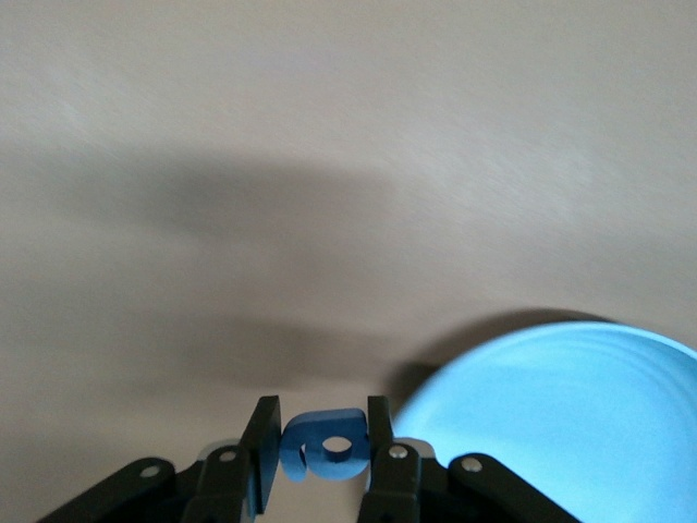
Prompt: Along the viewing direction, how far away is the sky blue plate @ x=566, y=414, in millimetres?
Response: 218

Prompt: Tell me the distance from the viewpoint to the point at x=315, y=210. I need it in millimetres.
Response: 207

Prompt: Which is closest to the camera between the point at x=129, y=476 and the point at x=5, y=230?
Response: point at x=129, y=476

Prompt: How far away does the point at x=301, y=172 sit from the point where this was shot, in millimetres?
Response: 204

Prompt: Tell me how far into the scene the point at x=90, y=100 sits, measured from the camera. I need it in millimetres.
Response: 200

